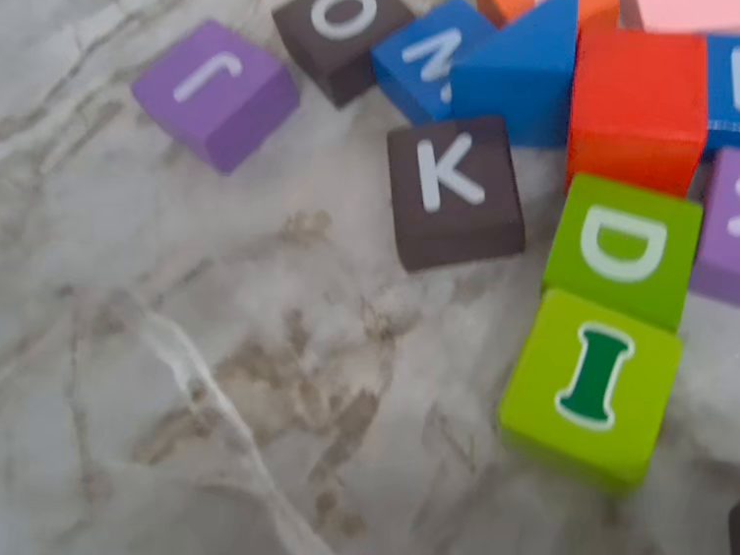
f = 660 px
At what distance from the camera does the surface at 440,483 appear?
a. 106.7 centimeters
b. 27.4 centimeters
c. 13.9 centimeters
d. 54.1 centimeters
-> c.
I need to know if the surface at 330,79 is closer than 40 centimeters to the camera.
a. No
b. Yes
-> b.
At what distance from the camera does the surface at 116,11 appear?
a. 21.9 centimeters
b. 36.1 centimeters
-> a.
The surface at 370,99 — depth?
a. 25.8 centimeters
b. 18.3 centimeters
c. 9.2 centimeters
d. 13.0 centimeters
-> b.
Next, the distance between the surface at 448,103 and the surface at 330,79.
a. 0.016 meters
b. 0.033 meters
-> b.
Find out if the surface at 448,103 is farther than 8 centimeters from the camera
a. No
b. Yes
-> b.
